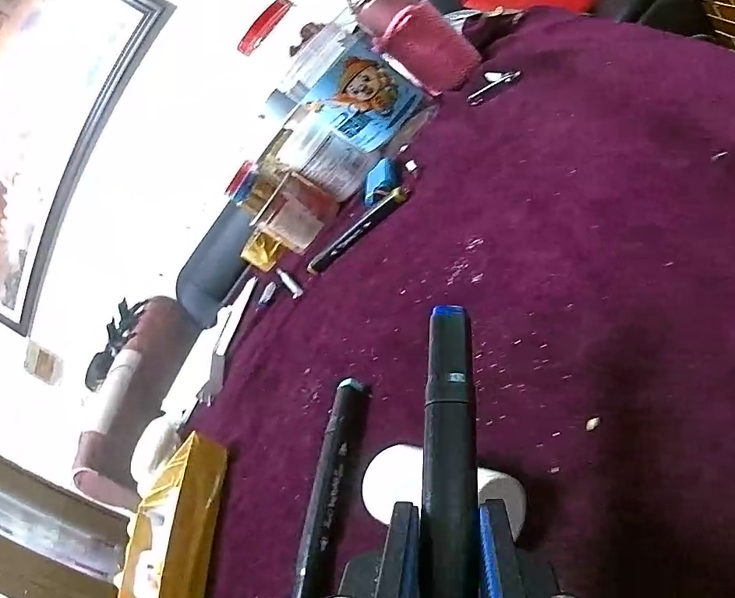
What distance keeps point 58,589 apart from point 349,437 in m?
3.470

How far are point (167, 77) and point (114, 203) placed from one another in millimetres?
617

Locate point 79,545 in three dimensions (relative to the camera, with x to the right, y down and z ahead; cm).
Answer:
(-220.2, 162.3, 271.4)

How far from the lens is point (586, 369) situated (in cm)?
16.3

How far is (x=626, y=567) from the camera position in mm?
105

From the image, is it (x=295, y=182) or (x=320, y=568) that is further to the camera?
(x=295, y=182)

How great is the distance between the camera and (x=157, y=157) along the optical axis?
6.127 feet

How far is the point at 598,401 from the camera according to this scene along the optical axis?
0.494 ft

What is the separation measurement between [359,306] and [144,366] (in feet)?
5.713

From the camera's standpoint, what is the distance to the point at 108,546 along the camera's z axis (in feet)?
9.405

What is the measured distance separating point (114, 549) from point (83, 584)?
42.4 cm

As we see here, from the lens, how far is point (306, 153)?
570 mm

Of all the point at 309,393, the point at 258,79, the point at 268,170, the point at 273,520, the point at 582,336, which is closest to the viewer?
the point at 582,336

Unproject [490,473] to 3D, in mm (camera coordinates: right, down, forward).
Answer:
(39, 55, 142)

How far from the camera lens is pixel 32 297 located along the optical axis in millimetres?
2161

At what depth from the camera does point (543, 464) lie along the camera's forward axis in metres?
0.154

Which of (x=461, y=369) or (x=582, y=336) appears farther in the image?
(x=582, y=336)

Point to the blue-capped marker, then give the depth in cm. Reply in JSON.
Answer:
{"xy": [449, 493], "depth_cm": 10.9}
